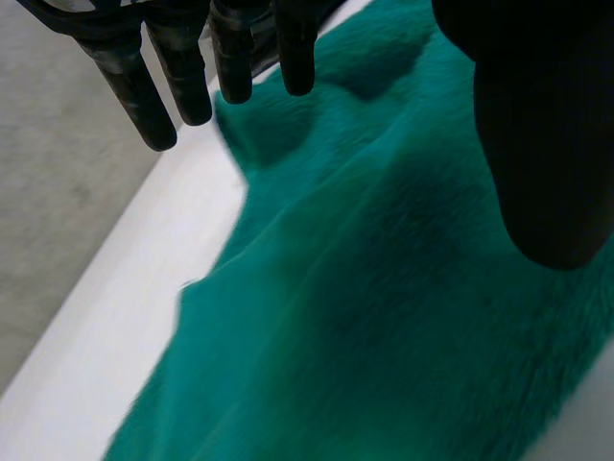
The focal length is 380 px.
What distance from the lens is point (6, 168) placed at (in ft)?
1.781

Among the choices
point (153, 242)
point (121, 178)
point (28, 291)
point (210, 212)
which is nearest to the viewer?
point (210, 212)

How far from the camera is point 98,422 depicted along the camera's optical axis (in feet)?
0.870

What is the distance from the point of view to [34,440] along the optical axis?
0.324 meters

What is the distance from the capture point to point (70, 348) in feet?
1.332

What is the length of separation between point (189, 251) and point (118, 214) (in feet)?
1.269

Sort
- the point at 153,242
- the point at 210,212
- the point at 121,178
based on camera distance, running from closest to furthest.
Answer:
the point at 210,212 → the point at 153,242 → the point at 121,178

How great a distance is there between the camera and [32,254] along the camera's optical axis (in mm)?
546

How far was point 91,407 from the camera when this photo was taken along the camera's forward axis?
28.6cm

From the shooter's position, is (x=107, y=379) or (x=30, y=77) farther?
(x=30, y=77)

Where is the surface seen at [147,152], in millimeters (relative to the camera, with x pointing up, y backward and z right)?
(154, -710, -304)

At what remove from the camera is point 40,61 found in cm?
60.3

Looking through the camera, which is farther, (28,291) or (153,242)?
(28,291)

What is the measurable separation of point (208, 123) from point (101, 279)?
10.99 inches

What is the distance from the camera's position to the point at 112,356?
1.031 feet

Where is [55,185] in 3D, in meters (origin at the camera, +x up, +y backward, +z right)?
(0.075, -0.584, -0.396)

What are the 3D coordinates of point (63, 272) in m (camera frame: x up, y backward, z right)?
(-0.059, -0.571, -0.373)

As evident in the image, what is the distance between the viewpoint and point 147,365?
266 millimetres

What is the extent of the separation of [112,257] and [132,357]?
270 mm

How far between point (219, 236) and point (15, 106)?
1.607 ft

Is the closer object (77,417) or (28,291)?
(77,417)

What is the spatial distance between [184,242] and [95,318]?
0.499 ft

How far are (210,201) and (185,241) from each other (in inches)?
1.86
